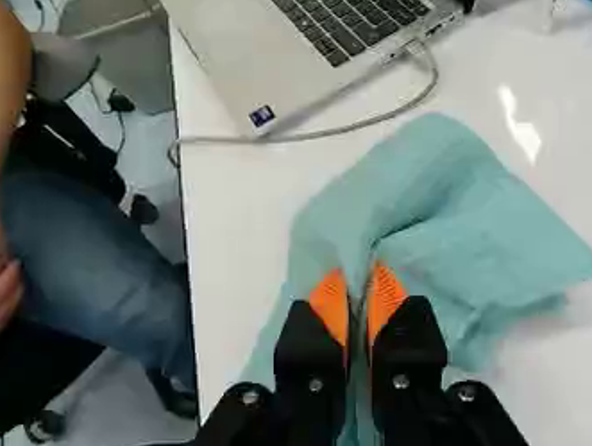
Query: How far is the spot at pixel 97,0 located from the spot at pixel 403,425?
A: 82.2 cm
B: 166.7 cm
Result: B
Query: How far is the spot at pixel 56,51 located from the spot at pixel 81,240?
A: 56.6 cm
B: 27.8 cm
C: 234.4 cm
D: 115.2 cm
Result: B
Query: How far is the spot at pixel 317,346 located from the spot at pixel 279,15?
A: 37.5 cm
B: 56.9 cm
C: 24.7 cm
D: 16.3 cm
Result: A
Query: Which one's further back, the spot at pixel 97,0 or the spot at pixel 317,346?
A: the spot at pixel 317,346
B: the spot at pixel 97,0
Result: B
Query: The spot at pixel 279,15 vs the spot at pixel 56,51: is the first one farther from the camera?
A: No
B: Yes
Result: A
Query: Does the spot at pixel 81,240 lie beyond 38 cm of the camera?
A: Yes
B: No
Result: A
Query: Is the spot at pixel 403,425 or is the spot at pixel 378,269 the farther one from the camera?
A: the spot at pixel 403,425
B: the spot at pixel 378,269
Result: B
